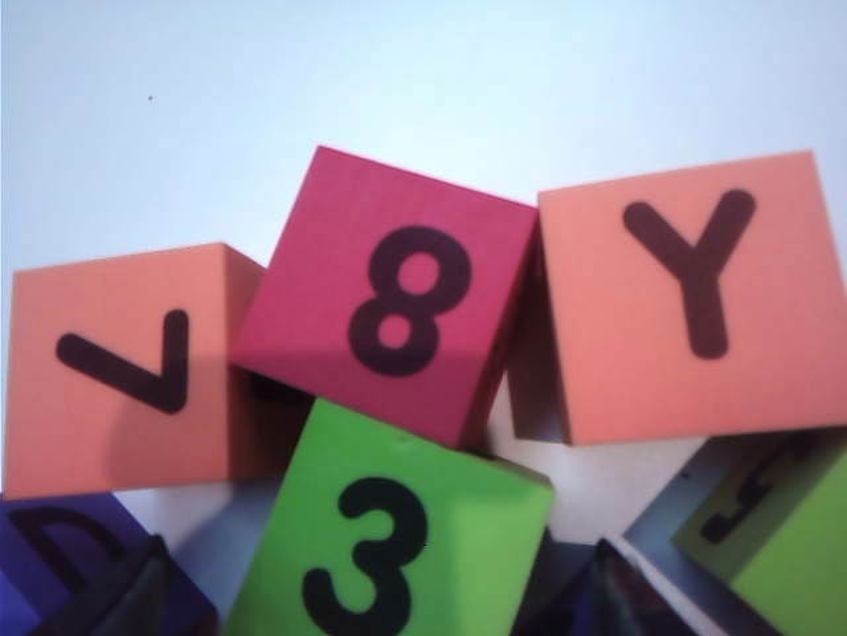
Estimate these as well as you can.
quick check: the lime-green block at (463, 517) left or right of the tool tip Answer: The answer is right.
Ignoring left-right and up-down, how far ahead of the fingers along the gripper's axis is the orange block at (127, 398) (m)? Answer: Close to 0.037 meters.
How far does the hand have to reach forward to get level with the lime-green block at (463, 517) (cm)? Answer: 1.5 centimeters forward.
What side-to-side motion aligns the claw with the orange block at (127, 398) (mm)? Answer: Roughly 55 millimeters left.
